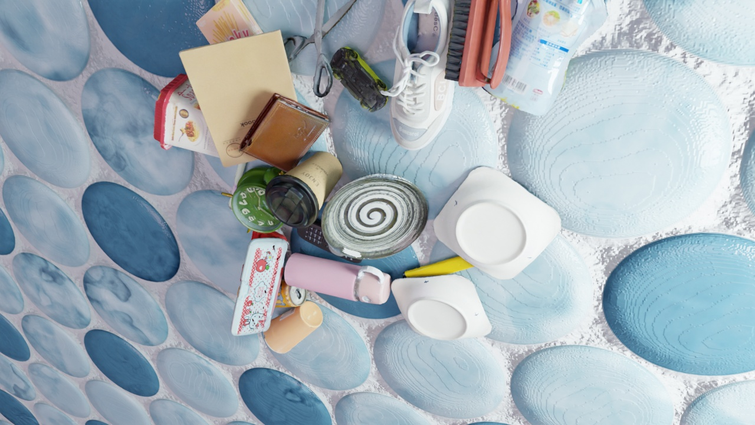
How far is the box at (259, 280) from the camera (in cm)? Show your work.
Opposite edges: (270, 237), (249, 335)
Actual size parallel to the image plane: about 19.1 cm
Apparent size = sqrt((270 - 249)^2 + (335 - 237)^2) = 100 px
Focal length: about 540 px
Depth = focal length * actual size / apparent size = 540 * 19.1 / 100 = 103.1 cm
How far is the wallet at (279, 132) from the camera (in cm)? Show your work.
Opposite edges: (304, 105), (267, 163)
Actual size parallel to the image plane: about 11.0 cm
Apparent size = sqrt((304 - 267)^2 + (163 - 105)^2) = 69 px
Depth = focal length * actual size / apparent size = 540 * 11.0 / 69 = 86.1 cm
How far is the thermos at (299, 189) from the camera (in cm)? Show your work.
Opposite edges: (271, 212), (342, 168)
Actual size parallel to the image plane: about 13.4 cm
Apparent size = sqrt((342 - 271)^2 + (212 - 168)^2) = 84 px
Depth = focal length * actual size / apparent size = 540 * 13.4 / 84 = 86.1 cm
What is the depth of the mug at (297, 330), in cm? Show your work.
Opposite edges: (267, 345), (318, 305)
Actual size parallel to the image plane: about 13.6 cm
Apparent size = sqrt((318 - 267)^2 + (345 - 305)^2) = 65 px
Depth = focal length * actual size / apparent size = 540 * 13.6 / 65 = 113.0 cm
